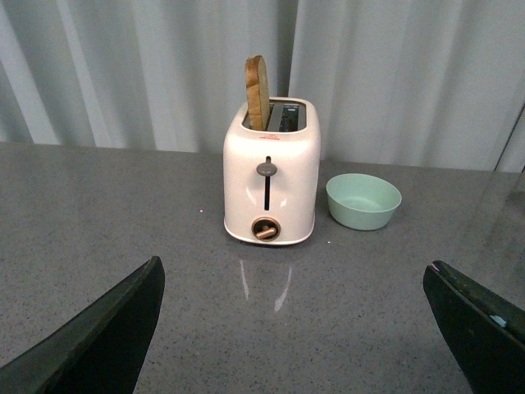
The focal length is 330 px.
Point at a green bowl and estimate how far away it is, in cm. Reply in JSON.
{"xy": [363, 201], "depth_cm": 57.9}
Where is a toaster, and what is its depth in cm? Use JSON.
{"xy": [271, 164], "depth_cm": 38.6}
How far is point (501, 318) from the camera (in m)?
0.072
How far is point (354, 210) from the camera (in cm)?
48.8
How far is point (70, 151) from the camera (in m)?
0.770
